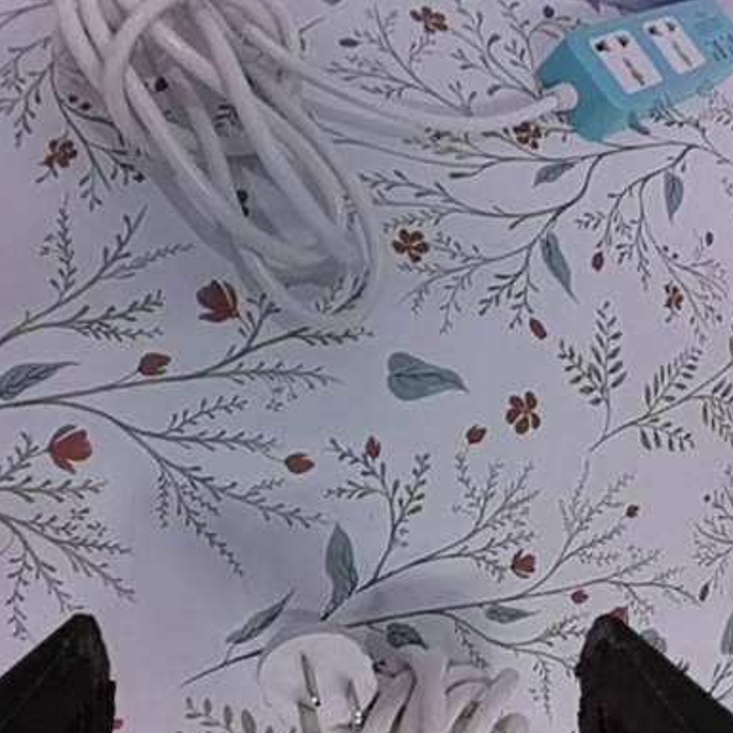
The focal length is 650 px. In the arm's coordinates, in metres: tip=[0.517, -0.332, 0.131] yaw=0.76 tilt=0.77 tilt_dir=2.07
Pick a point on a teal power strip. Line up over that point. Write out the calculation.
Teal power strip: pixel (634, 63)
Going straight down, the gripper lands at: (255, 584)
Error right in the image ≈ 0.174 m
Error up in the image ≈ 0.232 m
Image right, in the arm's axes = (cos(yaw), sin(yaw)) = (cos(0.76), sin(0.76)) = (0.725, 0.689)
Image up, in the arm's axes = (-sin(yaw), cos(yaw)) = (-0.689, 0.725)
Move = error right × image right + error up × image up = 0.174 × (0.725, 0.689) + 0.232 × (-0.689, 0.725) = (-0.034, 0.288) m
Target = tip + move = (0.517, -0.332) + (-0.034, 0.288) = (0.483, -0.044) m
Distance to move = √((-0.034)² + 0.288²) = 0.290 m
Lined up to begin with (within 0.02 m)? 0.290 ≥ 0.02, so no
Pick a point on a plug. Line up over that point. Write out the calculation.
Plug: pixel (316, 678)
Going straight down, the gripper lands at: (255, 584)
Error right in the image ≈ 0.012 m
Error up in the image ≈ -0.024 m
Image right, in the arm's axes = (cos(yaw), sin(yaw)) = (cos(0.76), sin(0.76)) = (0.725, 0.689)
Image up, in the arm's axes = (-sin(yaw), cos(yaw)) = (-0.689, 0.725)
Move = error right × image right + error up × image up = 0.012 × (0.725, 0.689) + (-0.024) × (-0.689, 0.725) = (0.025, -0.009) m
Target = tip + move = (0.517, -0.332) + (0.025, -0.009) = (0.542, -0.341) m
Distance to move = √(0.025² + (-0.009)²) = 0.027 m
Lined up to begin with (within 0.02 m)? 0.027 ≥ 0.02, so no
